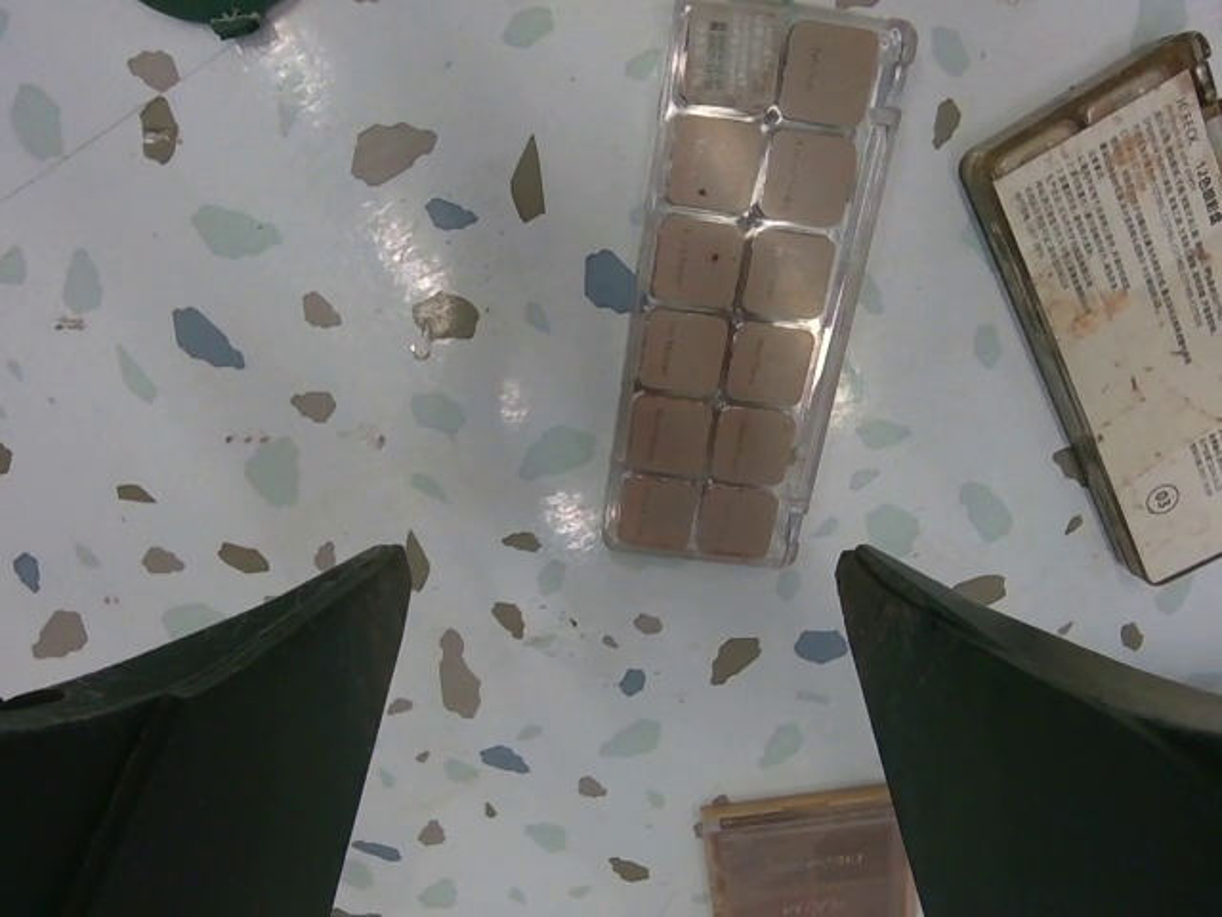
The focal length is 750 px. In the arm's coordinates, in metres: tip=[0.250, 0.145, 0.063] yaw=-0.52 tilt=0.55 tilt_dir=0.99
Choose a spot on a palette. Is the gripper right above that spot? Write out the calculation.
Palette: pixel (778, 125)
Where the gripper would land: (614, 482)
Gap right in the image ≈ 0.037 m
Gap up in the image ≈ 0.083 m
Image right, in the arm's axes = (cos(yaw), sin(yaw)) = (cos(-0.52), sin(-0.52)) = (0.868, -0.497)
Image up, in the arm's axes = (-sin(yaw), cos(yaw)) = (0.497, 0.868)
Move = gap right * image right + gap up * image up = 0.037 * (0.868, -0.497) + 0.083 * (0.497, 0.868) = (0.073, 0.054) m
Goal = tip + move = (0.250, 0.145) + (0.073, 0.054) = (0.323, 0.199) m
Distance to move = sqrt(0.073^2 + 0.054^2) = 0.091 m
Lined up (within 0.02 m)? 0.091 >= 0.02, so no
